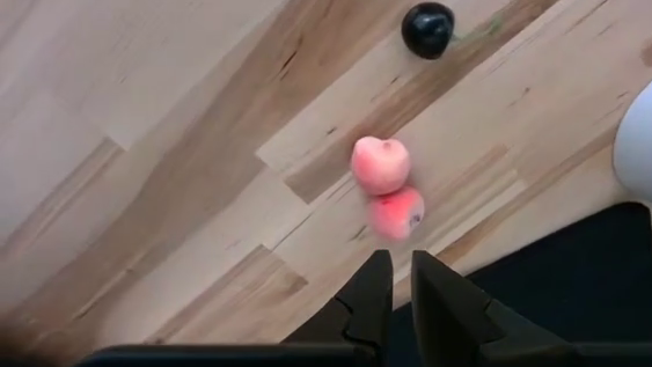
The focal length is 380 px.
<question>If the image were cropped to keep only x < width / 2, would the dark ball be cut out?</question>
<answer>yes</answer>
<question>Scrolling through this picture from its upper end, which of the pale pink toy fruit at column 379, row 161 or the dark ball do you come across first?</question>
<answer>the dark ball</answer>
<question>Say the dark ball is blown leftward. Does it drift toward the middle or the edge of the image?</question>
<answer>the middle</answer>
